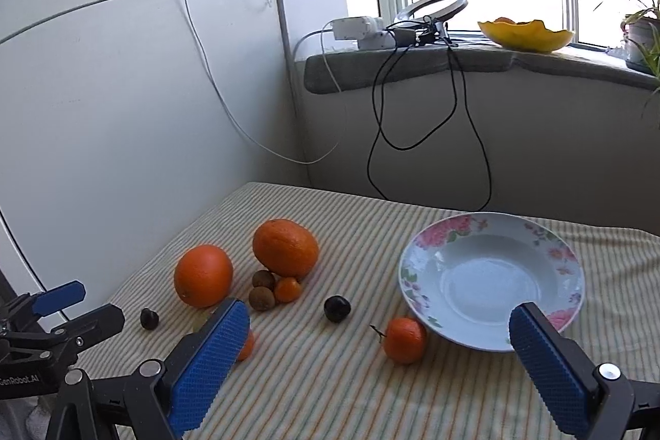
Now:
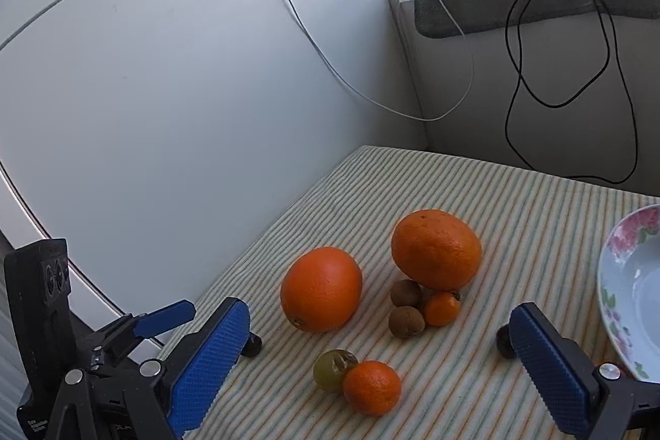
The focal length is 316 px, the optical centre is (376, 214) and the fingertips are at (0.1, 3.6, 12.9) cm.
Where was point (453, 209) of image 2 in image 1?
[308, 225]
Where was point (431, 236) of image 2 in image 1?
[275, 232]
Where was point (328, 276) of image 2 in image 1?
[206, 264]
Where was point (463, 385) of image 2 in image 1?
[299, 339]
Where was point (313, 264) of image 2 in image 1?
[195, 256]
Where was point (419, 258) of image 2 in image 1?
[268, 248]
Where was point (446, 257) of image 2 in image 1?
[285, 246]
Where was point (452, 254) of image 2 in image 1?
[289, 244]
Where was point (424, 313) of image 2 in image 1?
[274, 291]
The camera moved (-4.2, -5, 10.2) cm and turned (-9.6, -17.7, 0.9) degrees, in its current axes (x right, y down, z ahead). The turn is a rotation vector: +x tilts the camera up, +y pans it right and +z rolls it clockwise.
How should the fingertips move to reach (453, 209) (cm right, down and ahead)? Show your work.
Match in image 1: (308, 225)
Lens distortion: too large to triangulate
Depth by eye ≈ 32.4 cm
Right of the camera ≈ 8.1 cm
Down from the camera ≈ -0.5 cm
Offset = (right, down, depth) − fingertips = (8.1, -0.5, 32.4) − (0.1, 3.6, 12.9) = (8.0, -4.1, 19.5) cm
Between the fingers? no
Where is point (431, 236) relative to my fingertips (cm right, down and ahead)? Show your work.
Match in image 1: (275, 232)
Lens distortion: small
Without the rotation = (275, 232) rotated by (9.6, 17.7, -0.9) degrees = (376, 180)
Shift in y = 180 − 236 = -56 px
Pixels from centre = 180 − 214 = -34 px
Depth = (focal length × move down − pixels from centre × move ahead) ÷ shift = (316 × (-5) − (-34) × 10.2) ÷ (-56) = (-1580 − (-346.8)) ÷ (-56) = -1233.2 ÷ (-56) = 22.0 cm
Right of the camera = (x − centre x) × depth ÷ focal length = (431 − 376) × 22.0 ÷ 316 = 3.8 cm
Down from the camera = (y − centre y) × depth ÷ focal length = (236 − 214) × 22.0 ÷ 316 = 1.5 cm
Offset = (right, down, depth) − fingertips = (3.8, 1.5, 22.0) − (0.1, 3.6, 12.9) = (3.7, -2.1, 9.1) cm
Between the fingers? no
